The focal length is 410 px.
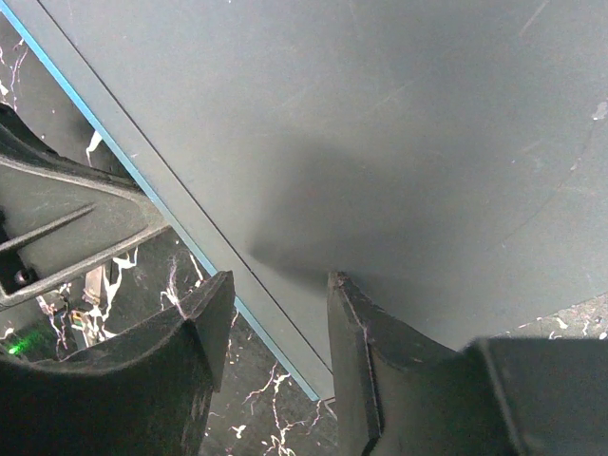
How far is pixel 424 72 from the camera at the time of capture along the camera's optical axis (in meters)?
0.12

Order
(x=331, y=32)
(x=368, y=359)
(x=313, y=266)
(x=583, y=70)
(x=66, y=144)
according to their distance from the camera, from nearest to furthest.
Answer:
(x=368, y=359) → (x=583, y=70) → (x=331, y=32) → (x=313, y=266) → (x=66, y=144)

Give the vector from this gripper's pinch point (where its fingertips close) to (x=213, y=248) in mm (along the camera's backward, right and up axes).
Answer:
(-24, -29, 11)

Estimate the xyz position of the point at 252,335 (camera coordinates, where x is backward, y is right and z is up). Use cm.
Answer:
(-24.5, -3.1, -6.4)

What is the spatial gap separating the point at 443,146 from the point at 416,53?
27 millimetres

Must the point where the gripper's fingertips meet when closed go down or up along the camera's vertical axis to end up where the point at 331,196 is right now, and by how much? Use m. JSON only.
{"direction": "up", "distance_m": 0.030}

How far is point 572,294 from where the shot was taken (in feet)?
0.39

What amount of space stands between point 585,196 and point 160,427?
11.6 cm

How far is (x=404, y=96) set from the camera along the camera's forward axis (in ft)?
0.40

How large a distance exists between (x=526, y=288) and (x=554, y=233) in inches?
0.75

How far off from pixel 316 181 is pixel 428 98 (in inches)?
1.75

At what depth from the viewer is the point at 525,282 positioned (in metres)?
0.12

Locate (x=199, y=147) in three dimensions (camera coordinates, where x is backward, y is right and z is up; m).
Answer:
(-0.157, -0.040, 0.031)

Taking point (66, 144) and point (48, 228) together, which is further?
point (66, 144)

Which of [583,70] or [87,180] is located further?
[87,180]

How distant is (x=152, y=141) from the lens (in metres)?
0.17

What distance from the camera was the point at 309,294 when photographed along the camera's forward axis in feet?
0.53

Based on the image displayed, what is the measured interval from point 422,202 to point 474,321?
0.04 meters

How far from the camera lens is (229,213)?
162 mm

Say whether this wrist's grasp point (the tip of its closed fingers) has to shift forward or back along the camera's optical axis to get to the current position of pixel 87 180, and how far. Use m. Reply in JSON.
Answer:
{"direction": "forward", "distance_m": 0.030}

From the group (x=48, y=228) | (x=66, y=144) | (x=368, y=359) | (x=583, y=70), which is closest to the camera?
(x=368, y=359)

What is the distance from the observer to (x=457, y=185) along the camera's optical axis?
0.12m

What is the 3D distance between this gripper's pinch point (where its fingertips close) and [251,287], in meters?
0.03

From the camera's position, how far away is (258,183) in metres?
0.15

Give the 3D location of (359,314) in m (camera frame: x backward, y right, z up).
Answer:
(-0.099, 0.013, -0.021)

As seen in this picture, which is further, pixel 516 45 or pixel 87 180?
pixel 87 180

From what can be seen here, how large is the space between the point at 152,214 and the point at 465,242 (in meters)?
0.13
